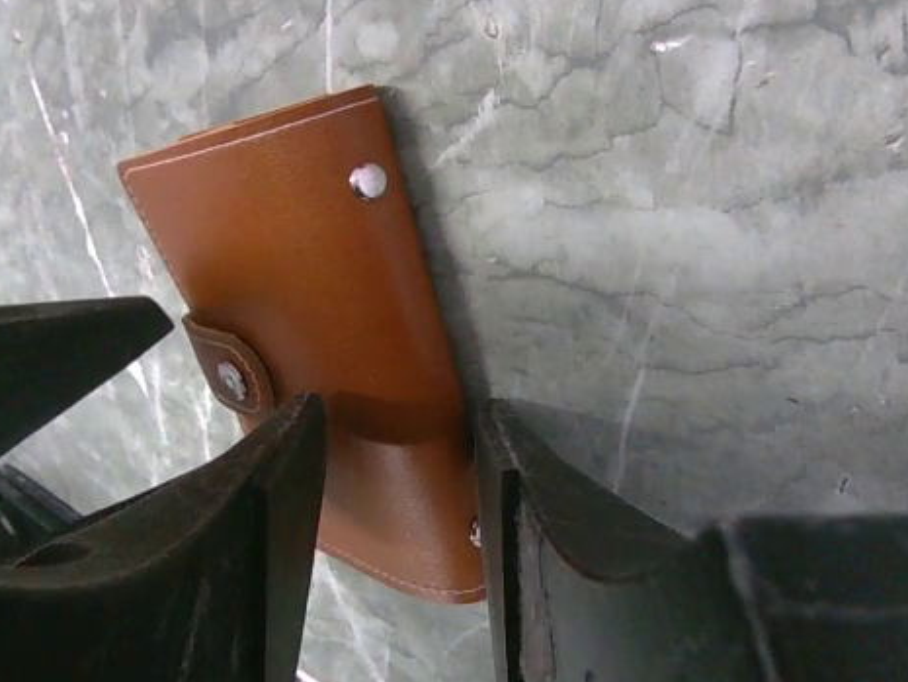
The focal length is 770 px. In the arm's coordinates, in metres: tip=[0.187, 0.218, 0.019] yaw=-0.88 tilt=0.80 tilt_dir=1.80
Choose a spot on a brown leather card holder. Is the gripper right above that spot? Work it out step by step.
Brown leather card holder: at (280, 223)
Going straight down, the gripper lands at: (414, 403)
Error right in the image ≈ -0.027 m
Error up in the image ≈ 0.032 m
Image right, in the arm's axes = (cos(yaw), sin(yaw)) = (cos(-0.88), sin(-0.88)) = (0.637, -0.771)
Image up, in the arm's axes = (-sin(yaw), cos(yaw)) = (0.771, 0.637)
Move = error right * image right + error up * image up = -0.027 * (0.637, -0.771) + 0.032 * (0.771, 0.637) = (0.007, 0.041) m
Goal = tip + move = (0.187, 0.218) + (0.007, 0.041) = (0.194, 0.259) m
Length of the move = sqrt(0.007^2 + 0.041^2) = 0.042 m
Lined up (within 0.02 m)? 0.042 >= 0.02, so no
